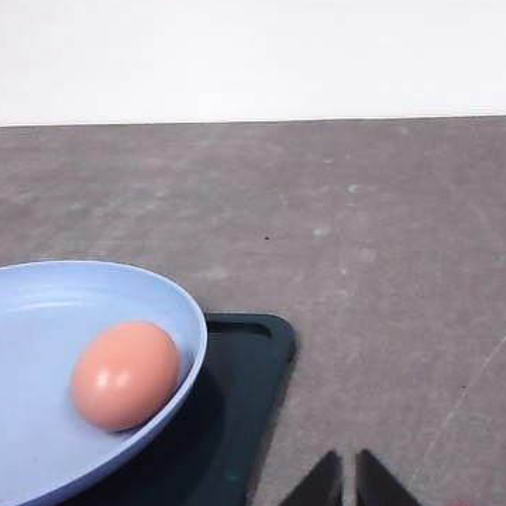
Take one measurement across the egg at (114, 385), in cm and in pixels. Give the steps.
True span ≈ 5.1 cm
Opposite edges: (83, 417), (167, 333)
Apparent span = sqrt((167 - 83)^2 + (417 - 333)^2) = 119 px
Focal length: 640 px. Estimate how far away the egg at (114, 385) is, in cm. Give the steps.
Distance = focal length * true span / apparent span = 640 * 5.1 / 119 = 27.4 cm
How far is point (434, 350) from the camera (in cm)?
34.7
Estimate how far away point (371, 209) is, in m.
0.506
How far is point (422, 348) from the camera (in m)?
0.349
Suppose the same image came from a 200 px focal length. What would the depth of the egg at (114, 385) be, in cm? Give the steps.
Distance = focal length * true span / apparent span = 200 * 5.1 / 119 = 8.6 cm
